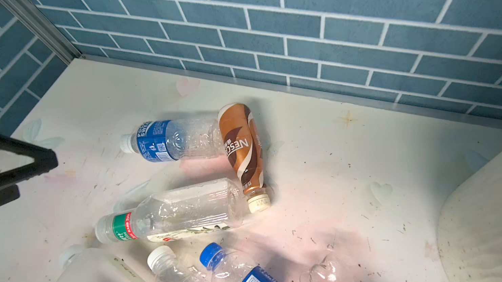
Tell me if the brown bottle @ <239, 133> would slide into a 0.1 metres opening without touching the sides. yes
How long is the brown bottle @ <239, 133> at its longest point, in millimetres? 164 millimetres
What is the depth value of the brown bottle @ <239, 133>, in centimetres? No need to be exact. 35 centimetres
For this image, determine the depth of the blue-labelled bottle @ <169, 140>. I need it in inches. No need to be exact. 14 inches
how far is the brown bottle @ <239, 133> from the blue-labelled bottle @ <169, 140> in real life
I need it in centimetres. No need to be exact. 11 centimetres
